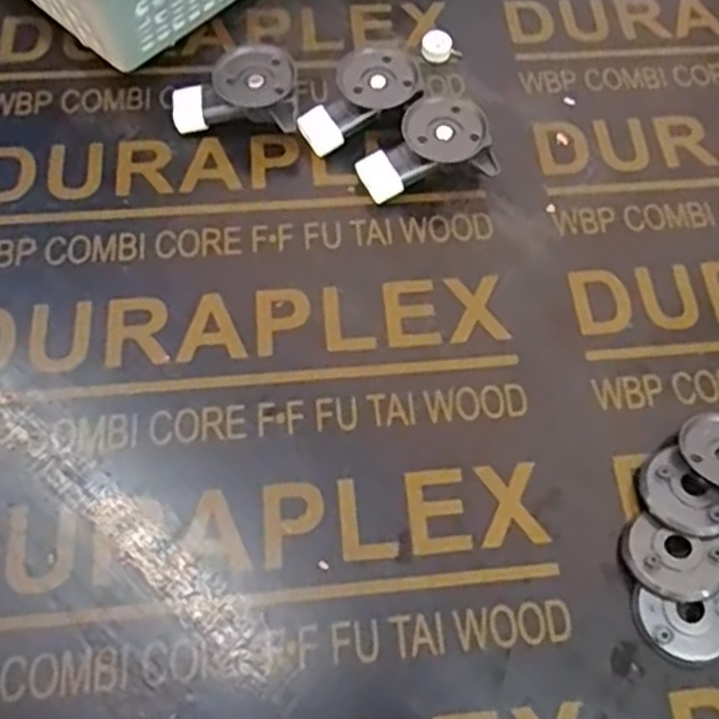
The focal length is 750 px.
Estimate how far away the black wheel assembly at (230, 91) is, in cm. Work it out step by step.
Edges: (171, 95), (295, 95)
Physical span: about 6.6 cm
Apparent span = 295 - 171 = 124 px
Distance = focal length * physical span / apparent span = 750 * 6.6 / 124 = 39.9 cm
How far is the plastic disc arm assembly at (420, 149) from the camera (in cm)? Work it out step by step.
Edges: (354, 165), (490, 130)
Physical span: about 7.3 cm
Apparent span = sqrt((490 - 354)^2 + (165 - 130)^2) = 140 px
Distance = focal length * physical span / apparent span = 750 * 7.3 / 140 = 39.1 cm
